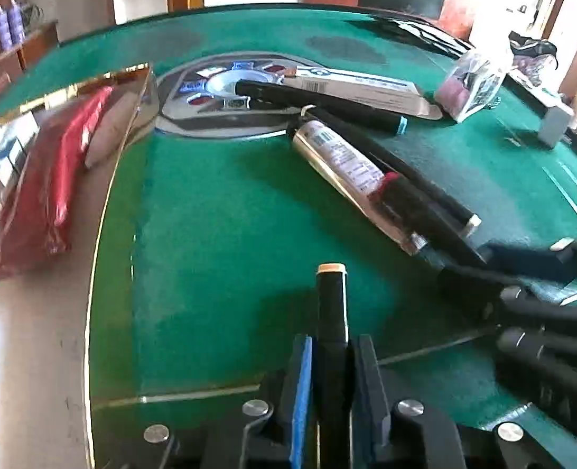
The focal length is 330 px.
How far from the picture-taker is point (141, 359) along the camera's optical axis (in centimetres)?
12.4

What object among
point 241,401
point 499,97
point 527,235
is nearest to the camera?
point 241,401

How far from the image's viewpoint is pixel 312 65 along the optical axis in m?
0.322

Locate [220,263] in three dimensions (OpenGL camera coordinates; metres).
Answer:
(-0.034, -0.014, -0.158)

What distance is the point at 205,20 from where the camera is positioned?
47.5 cm

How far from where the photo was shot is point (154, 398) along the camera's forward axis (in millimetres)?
114

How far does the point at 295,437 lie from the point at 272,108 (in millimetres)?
240

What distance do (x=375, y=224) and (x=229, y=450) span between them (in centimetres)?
14.1

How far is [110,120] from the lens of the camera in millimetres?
194

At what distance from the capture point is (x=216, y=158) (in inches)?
8.23

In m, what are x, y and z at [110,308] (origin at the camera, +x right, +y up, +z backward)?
(-0.088, -0.033, -0.139)

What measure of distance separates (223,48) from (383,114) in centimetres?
24.8

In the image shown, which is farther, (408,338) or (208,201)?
(208,201)

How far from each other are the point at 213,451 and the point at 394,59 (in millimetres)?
441

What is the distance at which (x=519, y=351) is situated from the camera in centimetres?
7.2

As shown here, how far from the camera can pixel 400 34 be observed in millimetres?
451

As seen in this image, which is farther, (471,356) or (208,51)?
(208,51)

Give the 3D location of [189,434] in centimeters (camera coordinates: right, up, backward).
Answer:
(-2.7, -5.0, -7.0)

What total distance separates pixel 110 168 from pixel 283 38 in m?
0.318

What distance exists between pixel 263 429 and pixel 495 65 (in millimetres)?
313

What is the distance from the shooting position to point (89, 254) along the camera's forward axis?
0.152 meters

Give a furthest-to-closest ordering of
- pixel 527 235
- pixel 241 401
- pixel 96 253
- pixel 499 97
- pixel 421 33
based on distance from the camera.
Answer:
pixel 421 33 > pixel 499 97 > pixel 527 235 > pixel 96 253 > pixel 241 401

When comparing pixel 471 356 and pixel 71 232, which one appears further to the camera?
pixel 71 232
